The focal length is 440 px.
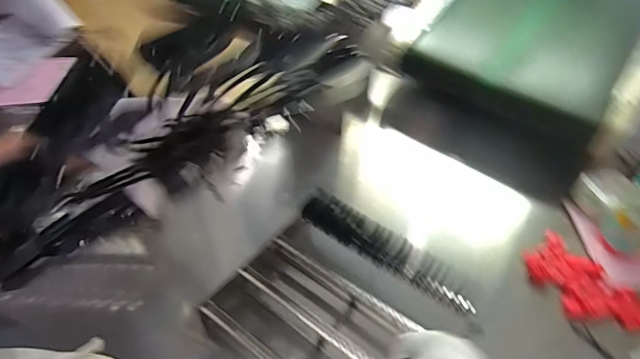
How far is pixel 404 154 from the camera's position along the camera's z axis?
995mm

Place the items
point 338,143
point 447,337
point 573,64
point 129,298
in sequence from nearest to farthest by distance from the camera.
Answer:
point 447,337, point 129,298, point 338,143, point 573,64

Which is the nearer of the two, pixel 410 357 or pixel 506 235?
pixel 410 357

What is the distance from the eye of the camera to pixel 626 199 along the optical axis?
2.495ft

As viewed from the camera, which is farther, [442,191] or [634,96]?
[442,191]

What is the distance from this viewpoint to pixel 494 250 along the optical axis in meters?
1.06

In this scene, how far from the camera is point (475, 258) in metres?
1.12

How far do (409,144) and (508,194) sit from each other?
0.764 feet

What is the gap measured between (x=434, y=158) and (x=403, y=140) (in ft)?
0.26

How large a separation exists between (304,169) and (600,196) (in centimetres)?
55.9

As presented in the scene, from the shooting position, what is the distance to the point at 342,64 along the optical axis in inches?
39.21

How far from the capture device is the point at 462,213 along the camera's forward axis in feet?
3.37

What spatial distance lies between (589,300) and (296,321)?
0.47 m

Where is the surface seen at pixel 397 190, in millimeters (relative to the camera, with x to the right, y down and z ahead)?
(190, 26, 1067)

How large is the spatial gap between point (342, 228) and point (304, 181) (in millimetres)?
266

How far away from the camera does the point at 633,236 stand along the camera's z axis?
73.4 cm

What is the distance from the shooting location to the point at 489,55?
3.419 feet

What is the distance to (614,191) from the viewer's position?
775mm

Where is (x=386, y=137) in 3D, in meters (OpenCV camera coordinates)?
(0.150, -0.095, 0.988)

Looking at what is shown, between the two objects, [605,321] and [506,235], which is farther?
[506,235]

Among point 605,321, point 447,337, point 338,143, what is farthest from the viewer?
point 338,143

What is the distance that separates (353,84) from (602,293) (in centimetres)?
63.7

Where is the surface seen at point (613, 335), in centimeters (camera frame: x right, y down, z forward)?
(44.4, 23.7, 66.2)
